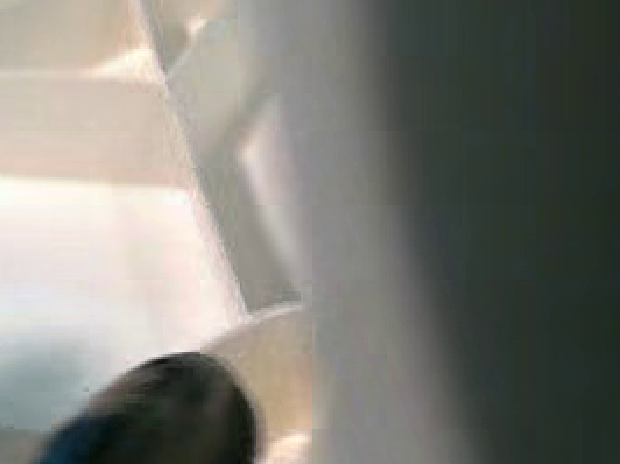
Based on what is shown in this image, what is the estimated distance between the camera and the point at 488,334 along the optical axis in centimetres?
6.1

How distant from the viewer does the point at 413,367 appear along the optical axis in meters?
0.07

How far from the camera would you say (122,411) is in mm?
76

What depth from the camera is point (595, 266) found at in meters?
0.06

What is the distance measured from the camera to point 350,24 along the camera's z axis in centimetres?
6.2

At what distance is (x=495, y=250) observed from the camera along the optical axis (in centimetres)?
5.9

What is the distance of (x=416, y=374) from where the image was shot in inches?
2.67
